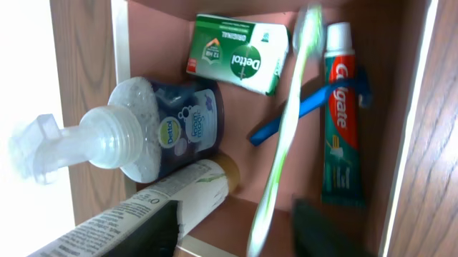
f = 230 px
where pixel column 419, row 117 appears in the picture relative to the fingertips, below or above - above
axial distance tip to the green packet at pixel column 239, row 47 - 0.131 meters
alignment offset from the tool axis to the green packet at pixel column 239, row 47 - 0.008 meters to the right, then 0.048 meters up
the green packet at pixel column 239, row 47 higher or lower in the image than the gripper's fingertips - higher
